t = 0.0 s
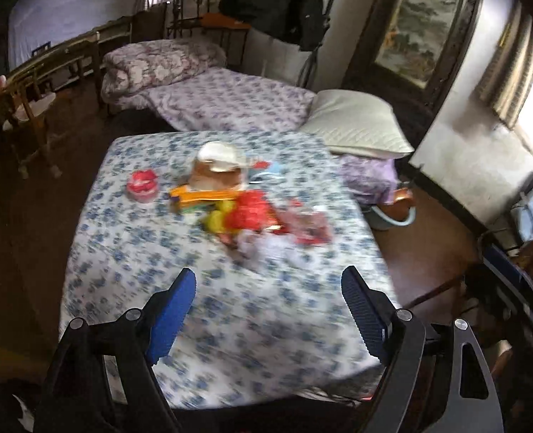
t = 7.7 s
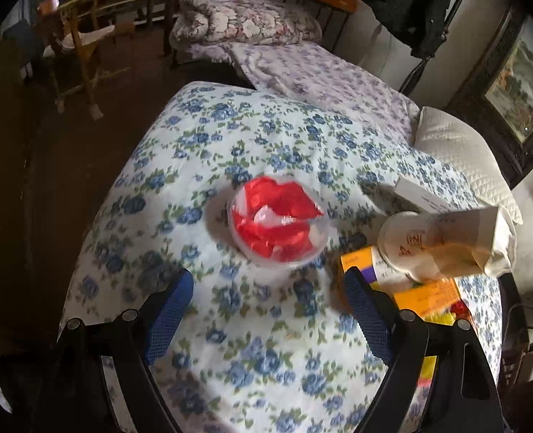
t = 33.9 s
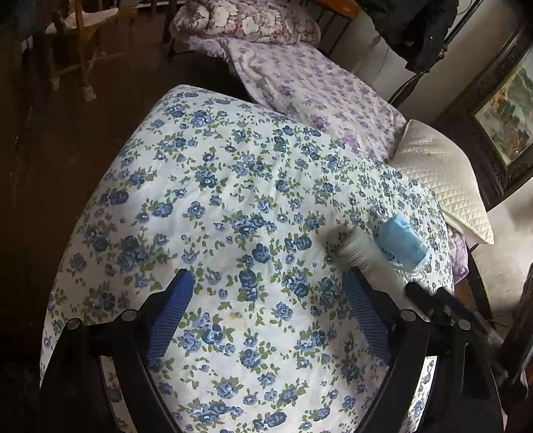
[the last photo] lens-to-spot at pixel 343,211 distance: 22.7 cm
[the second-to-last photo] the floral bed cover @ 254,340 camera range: 10.9 cm
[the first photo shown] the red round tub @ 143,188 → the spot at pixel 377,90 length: 128.7 cm
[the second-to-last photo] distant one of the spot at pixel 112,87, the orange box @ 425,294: The spot at pixel 112,87
